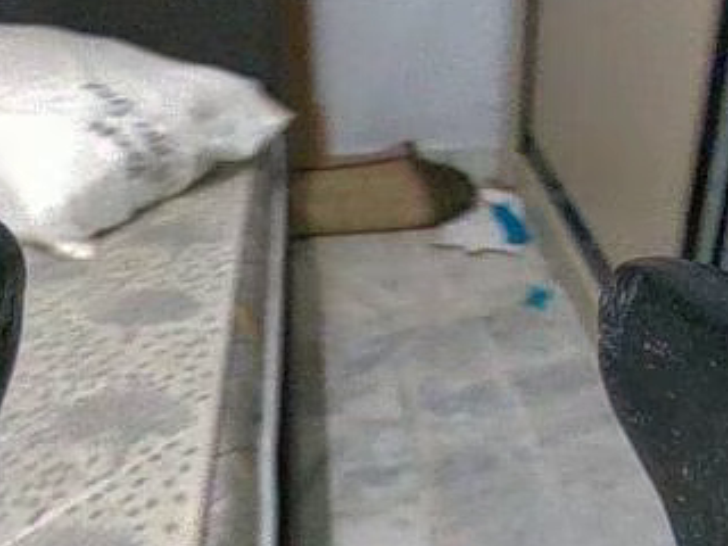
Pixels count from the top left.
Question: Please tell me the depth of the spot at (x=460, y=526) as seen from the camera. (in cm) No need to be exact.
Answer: The camera sees the spot at (x=460, y=526) at a depth of 109 cm.

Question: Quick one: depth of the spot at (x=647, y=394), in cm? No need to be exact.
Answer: Looking through the camera, the spot at (x=647, y=394) is about 10 cm away.

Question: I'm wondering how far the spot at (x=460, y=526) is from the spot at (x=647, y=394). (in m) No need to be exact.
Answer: Between the spot at (x=647, y=394) and the spot at (x=460, y=526), the distance is 1.03 m.

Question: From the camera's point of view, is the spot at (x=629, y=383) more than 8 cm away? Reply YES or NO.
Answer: YES

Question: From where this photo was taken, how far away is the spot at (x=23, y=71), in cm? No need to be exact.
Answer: The spot at (x=23, y=71) is at a depth of 97 cm.

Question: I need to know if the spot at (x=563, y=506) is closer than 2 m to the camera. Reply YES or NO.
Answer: YES

